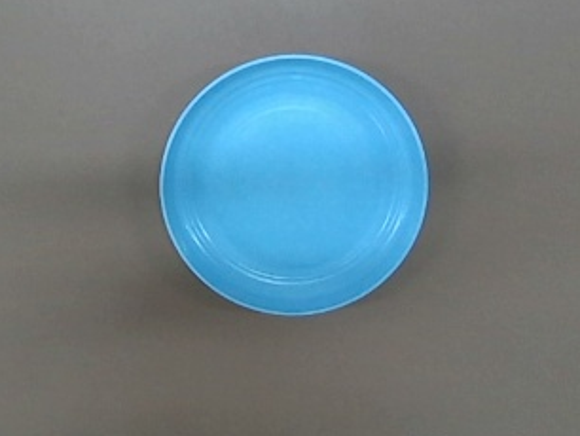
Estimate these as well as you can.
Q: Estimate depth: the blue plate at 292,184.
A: 56.3cm, roughly.
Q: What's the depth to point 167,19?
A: It's roughly 53.2cm from the lens.
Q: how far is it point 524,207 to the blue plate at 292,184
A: 18.2cm
